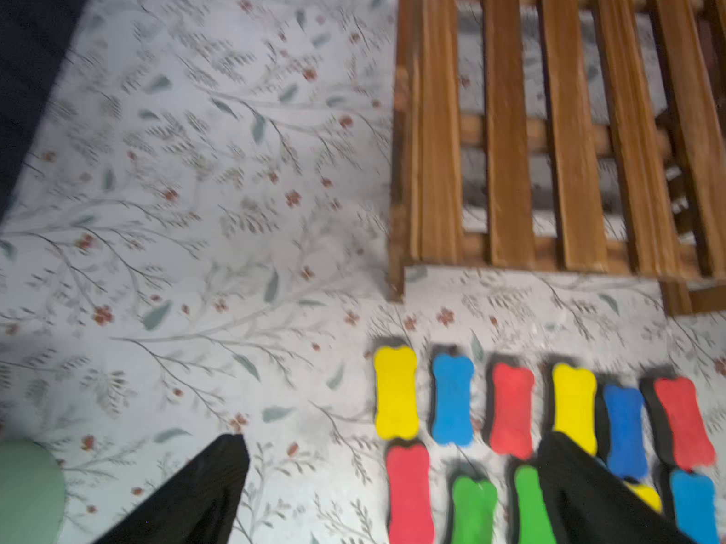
**Question:** Give me the depth of point (204,86). Report lengths in centimetres. Answer in JSON.
**Answer:** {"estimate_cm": 37.4}

**Question:** Is point (95,38) or the shelf at (572,140) the nearer one? Answer in JSON.
**Answer:** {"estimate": "shelf at (572,140)"}

**Question:** Give the depth of point (670,287) relative to the camera. Report lengths in centimetres. Answer in JSON.
**Answer:** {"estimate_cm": 28.4}

**Question:** Please identify which of point (464,476) and point (169,61) is nearest the camera. Answer in JSON.
**Answer:** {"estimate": "point (464,476)"}

